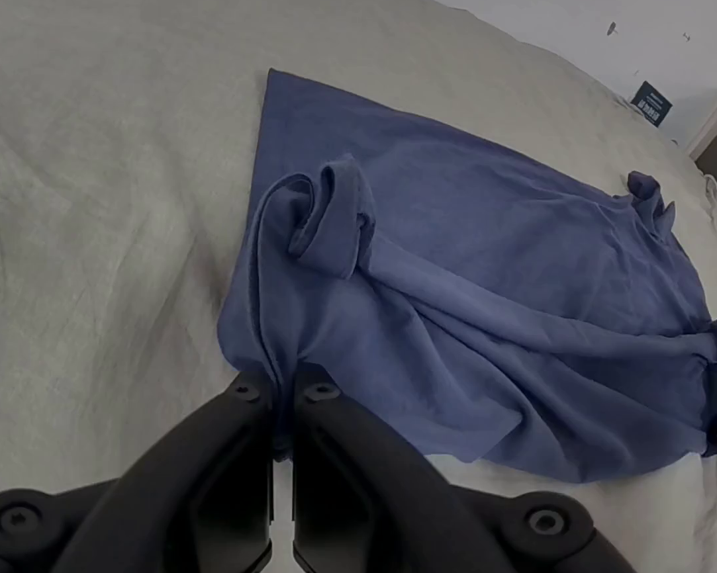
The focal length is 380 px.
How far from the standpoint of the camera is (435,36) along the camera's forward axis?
0.50m

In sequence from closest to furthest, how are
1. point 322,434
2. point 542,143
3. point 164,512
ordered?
point 164,512, point 322,434, point 542,143

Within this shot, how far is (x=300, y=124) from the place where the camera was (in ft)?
0.84

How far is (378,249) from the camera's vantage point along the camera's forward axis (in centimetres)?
20.0

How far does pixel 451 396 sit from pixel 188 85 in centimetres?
27.3

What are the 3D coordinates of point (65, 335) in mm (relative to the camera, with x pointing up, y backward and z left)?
(-30, -136, 130)

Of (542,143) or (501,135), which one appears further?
(542,143)

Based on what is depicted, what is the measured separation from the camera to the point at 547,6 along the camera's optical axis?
0.74m

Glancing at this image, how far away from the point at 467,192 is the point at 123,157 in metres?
0.25

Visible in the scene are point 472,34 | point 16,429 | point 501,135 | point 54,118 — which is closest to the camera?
point 16,429

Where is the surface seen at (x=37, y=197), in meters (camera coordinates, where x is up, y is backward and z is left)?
(0.041, -0.151, 0.176)

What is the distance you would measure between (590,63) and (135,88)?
3.890ft

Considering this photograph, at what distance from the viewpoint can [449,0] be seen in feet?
2.49

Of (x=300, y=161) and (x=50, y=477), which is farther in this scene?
(x=300, y=161)

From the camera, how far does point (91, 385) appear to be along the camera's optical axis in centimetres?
13.3

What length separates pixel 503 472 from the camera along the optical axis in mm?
194

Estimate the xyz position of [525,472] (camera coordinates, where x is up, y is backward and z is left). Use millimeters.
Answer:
(-114, -199, -102)

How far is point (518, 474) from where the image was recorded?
0.647 ft

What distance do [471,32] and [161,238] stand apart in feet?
2.40

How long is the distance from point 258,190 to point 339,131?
0.306 ft

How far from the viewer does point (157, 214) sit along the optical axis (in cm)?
18.0

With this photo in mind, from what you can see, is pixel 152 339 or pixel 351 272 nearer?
pixel 152 339

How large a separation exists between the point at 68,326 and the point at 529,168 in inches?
15.44
